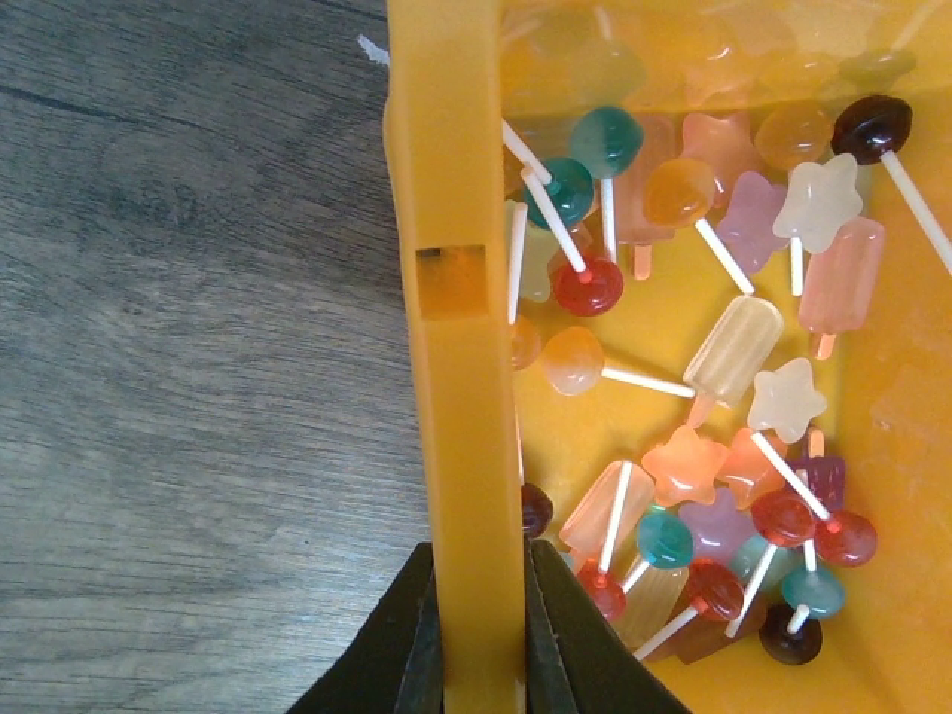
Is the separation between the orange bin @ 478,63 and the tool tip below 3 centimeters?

no

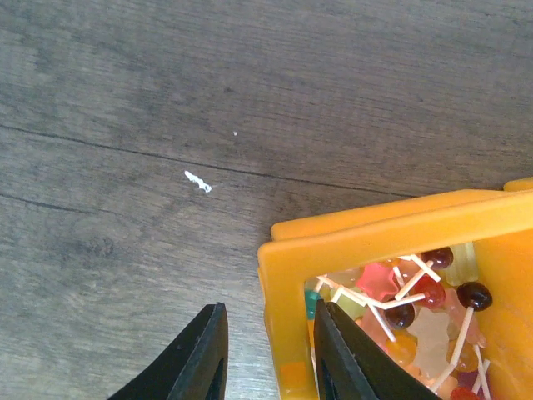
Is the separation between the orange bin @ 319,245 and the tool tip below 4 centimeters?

yes

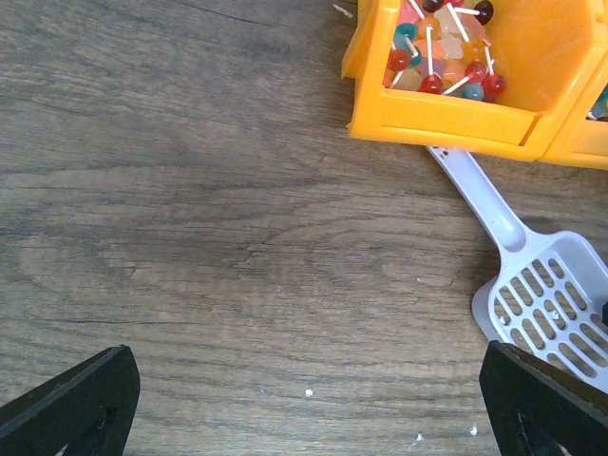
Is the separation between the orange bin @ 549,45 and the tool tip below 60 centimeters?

yes

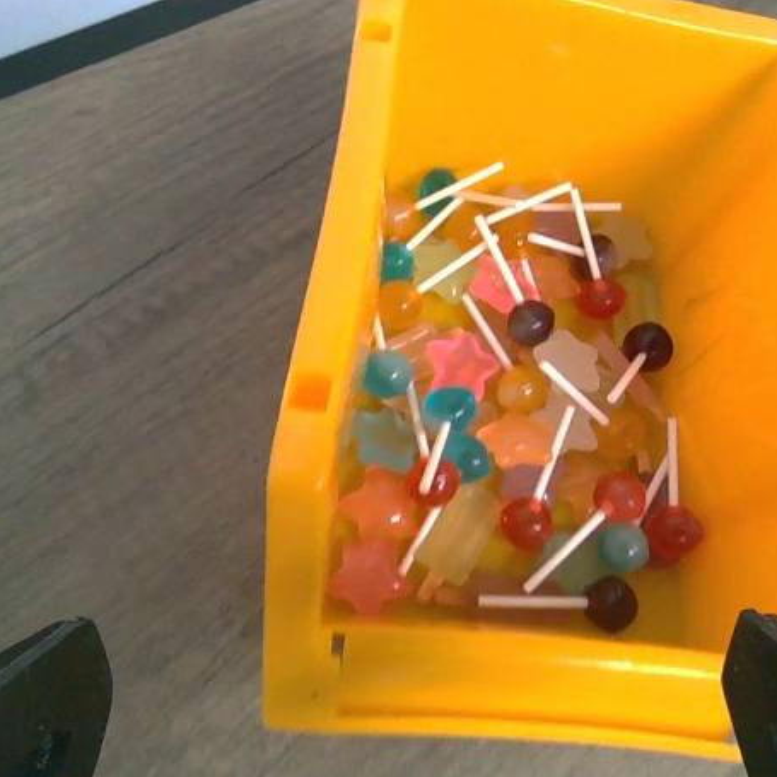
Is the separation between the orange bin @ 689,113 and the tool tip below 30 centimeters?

yes

